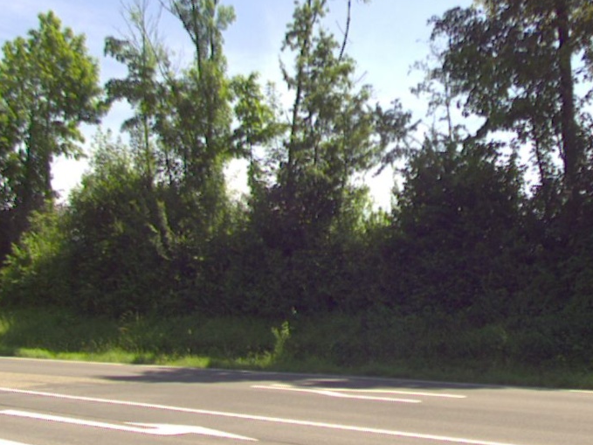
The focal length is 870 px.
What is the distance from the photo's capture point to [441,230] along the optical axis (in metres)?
24.4

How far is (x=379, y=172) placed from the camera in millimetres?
25639

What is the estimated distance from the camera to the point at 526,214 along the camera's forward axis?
22.5 meters

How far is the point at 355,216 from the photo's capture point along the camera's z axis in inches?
1059

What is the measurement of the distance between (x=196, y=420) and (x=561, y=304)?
12.5 m

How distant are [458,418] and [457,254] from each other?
13146mm

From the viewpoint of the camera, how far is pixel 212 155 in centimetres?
3107

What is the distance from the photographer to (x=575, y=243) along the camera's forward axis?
70.5 feet

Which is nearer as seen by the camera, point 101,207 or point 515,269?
point 515,269

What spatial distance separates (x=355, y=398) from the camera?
45.2ft

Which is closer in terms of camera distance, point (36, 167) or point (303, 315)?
point (303, 315)

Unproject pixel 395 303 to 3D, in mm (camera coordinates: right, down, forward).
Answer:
(2832, 2237, 24516)

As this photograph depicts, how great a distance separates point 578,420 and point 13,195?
125ft

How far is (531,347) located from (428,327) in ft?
11.5

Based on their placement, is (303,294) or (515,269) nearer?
(515,269)

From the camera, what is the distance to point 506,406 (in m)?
12.2

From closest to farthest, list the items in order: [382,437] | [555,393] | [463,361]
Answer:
[382,437], [555,393], [463,361]

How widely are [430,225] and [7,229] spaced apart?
25.1 m

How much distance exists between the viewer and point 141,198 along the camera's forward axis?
1436 inches

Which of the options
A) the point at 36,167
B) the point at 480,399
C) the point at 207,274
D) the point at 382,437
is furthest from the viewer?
the point at 36,167

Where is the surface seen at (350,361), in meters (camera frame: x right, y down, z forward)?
(1.49, 3.63, 23.17)

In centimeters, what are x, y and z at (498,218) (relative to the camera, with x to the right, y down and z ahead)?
(539, -10, 2299)

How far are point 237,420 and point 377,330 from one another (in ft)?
42.0
